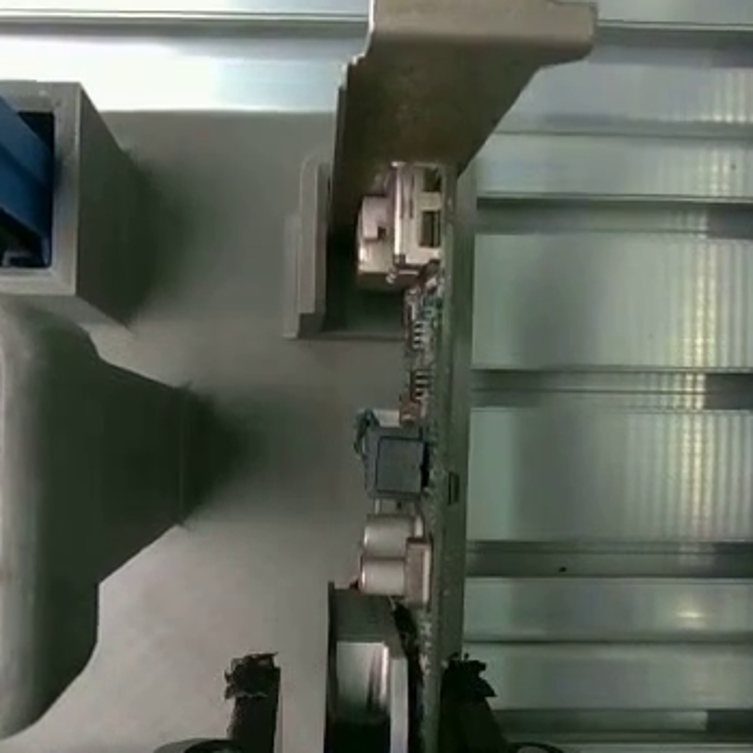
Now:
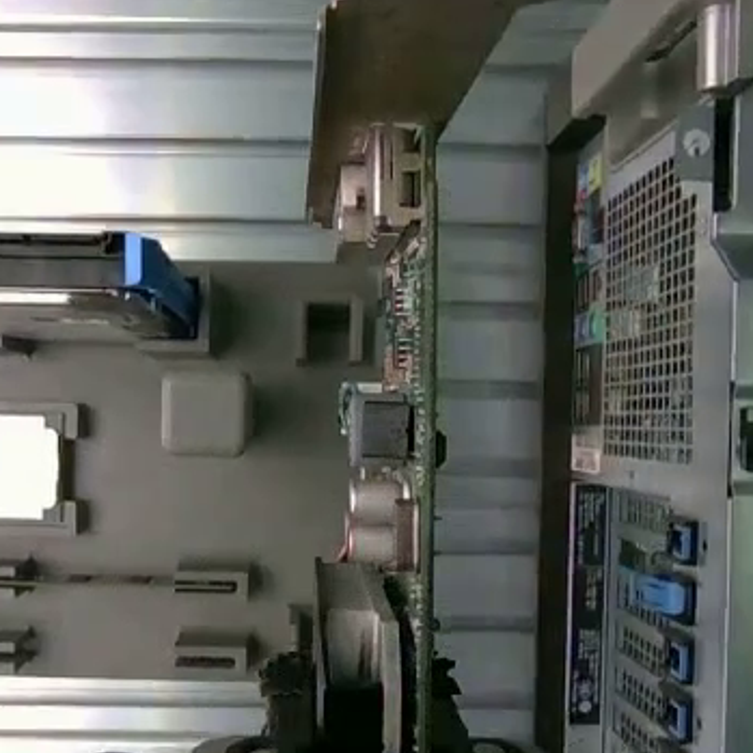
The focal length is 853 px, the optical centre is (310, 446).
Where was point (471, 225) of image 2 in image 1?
[677, 33]
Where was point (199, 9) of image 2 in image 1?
out of view
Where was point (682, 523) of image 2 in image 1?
out of view
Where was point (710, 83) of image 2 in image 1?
out of view
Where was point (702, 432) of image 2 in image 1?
out of view
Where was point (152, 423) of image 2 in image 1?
out of view
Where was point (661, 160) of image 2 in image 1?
out of view
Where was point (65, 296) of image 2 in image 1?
out of view
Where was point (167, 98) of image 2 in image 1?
out of view
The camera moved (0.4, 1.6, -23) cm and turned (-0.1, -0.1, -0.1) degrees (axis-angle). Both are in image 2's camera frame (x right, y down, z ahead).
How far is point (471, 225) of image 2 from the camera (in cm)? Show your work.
In image 1: (677, 33)
Lens distortion: small
Without the rotation = (677, 33) rotated by (0.1, 0.1, 0.1) degrees = (680, 31)
Shift in x = 680 - 471 = 209 px
Pixels from centre = 680 - 310 = 370 px
Depth = (focal length · move right - pixels from centre · move ahead) / shift = (853 · 0.4 - 370 · (-23)) / 209 = (341.2 - (-8510)) / 209 = 8851.2 / 209 = 42.4 cm
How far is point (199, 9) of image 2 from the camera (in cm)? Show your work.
In image 1: out of view, so can't triangulate
Estimated depth ≈ 42.1 cm
